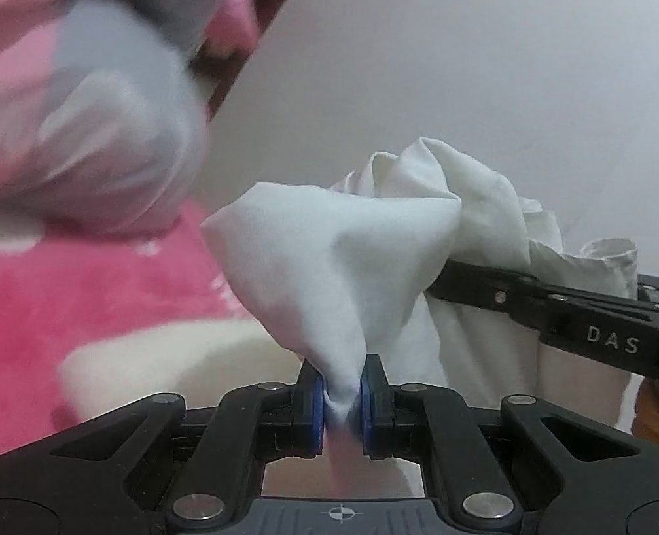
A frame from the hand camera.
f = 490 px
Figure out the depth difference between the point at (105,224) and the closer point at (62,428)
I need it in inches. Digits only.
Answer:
7.0
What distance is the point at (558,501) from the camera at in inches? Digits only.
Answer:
2.4
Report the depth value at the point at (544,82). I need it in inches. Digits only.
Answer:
43.1
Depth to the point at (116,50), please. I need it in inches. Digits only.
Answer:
14.6
